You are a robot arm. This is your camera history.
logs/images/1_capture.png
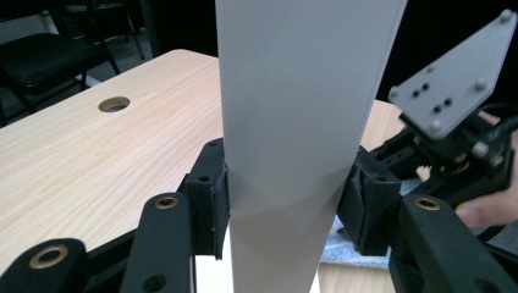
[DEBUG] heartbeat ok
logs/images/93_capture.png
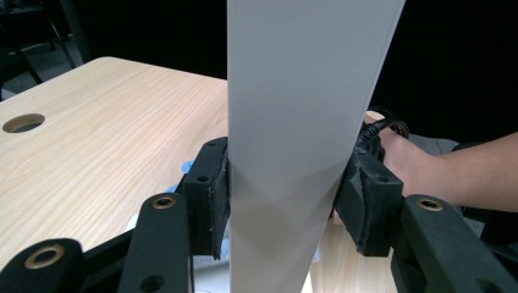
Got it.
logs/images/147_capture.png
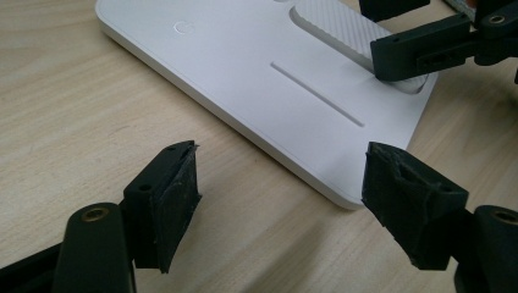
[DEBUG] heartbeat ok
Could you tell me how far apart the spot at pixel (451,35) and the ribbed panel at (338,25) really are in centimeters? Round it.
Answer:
Approximately 6 cm
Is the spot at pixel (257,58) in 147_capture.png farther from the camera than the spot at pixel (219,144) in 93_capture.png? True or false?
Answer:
True
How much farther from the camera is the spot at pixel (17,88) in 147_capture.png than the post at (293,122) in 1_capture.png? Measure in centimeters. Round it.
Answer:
4 cm
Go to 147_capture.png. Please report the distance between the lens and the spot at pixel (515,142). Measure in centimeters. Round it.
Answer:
Approximately 17 cm
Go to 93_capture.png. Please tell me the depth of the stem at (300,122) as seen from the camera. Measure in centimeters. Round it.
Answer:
Approximately 8 cm
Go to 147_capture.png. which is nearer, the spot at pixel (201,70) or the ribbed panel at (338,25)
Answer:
The spot at pixel (201,70)
